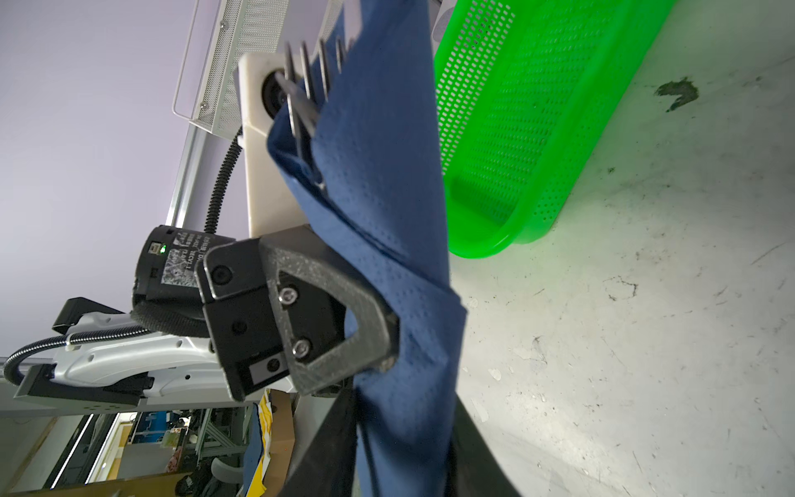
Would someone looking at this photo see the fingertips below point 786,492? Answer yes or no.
no
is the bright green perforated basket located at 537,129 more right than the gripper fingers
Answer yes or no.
yes
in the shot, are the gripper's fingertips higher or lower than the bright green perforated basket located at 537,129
lower
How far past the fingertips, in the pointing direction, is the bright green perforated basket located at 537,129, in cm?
31.0 cm
